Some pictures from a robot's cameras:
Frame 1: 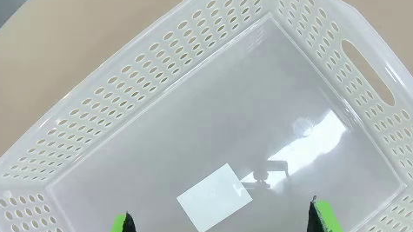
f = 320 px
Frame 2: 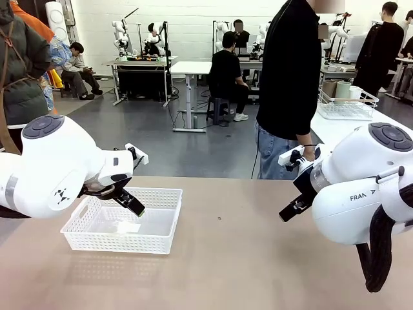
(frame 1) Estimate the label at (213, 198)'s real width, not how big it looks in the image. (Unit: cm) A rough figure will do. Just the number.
4
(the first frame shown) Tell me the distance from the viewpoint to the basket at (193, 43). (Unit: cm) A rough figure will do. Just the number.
23
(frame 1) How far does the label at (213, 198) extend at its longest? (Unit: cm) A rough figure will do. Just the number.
5
